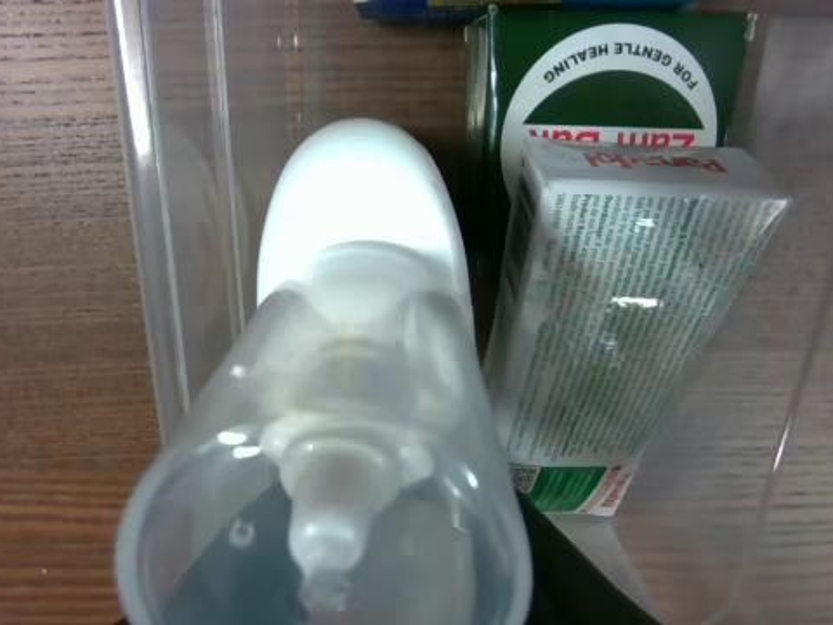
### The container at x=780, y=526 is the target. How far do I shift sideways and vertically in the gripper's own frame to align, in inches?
5.9 right, 3.8 down

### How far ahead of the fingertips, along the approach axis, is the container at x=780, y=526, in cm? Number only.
8.7

